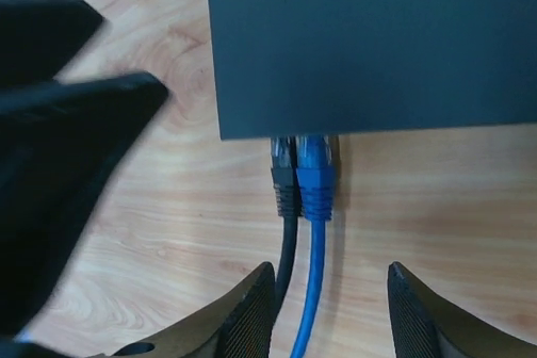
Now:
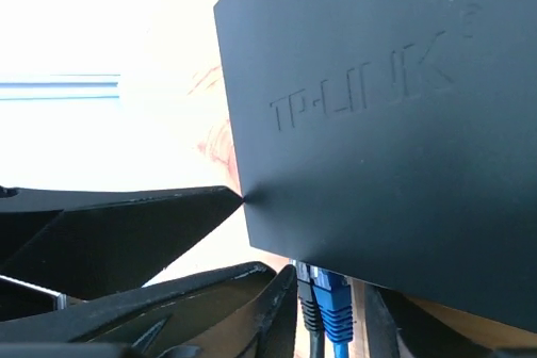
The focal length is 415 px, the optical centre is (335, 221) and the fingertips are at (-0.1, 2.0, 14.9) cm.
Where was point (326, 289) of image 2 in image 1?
[313, 168]
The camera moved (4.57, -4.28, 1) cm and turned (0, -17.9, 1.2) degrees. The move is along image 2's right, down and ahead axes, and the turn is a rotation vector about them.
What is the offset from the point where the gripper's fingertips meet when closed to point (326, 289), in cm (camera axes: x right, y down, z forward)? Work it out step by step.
Match in image 1: (313, 168)
Lens distortion: small
Without the rotation = (313, 168) rotated by (0, 17.9, -1.2) degrees = (444, 165)
Shift in y = 165 - 289 = -124 px
Pixels from centre = 165 - 221 = -56 px
Depth = (focal length * move down - pixels from centre * move ahead) / shift = (415 * (-4.28) - (-56) * 1) / (-124) = (-1776.2 - (-56)) / (-124) = -1720.2 / (-124) = 13.9 cm
Right of the camera = (x - centre x) * depth / focal length = (326 - 335) * 13.9 / 415 = -0.3 cm
Down from the camera = (y - centre y) * depth / focal length = (289 - 221) * 13.9 / 415 = 2.3 cm
From the fingertips = (right, down, depth) - fingertips = (-0.3, 2.3, 13.9) - (-0.1, 2.0, 14.9) = (-0.2, 0.3, -1.0) cm
Would closing now pinch that exact spot? yes
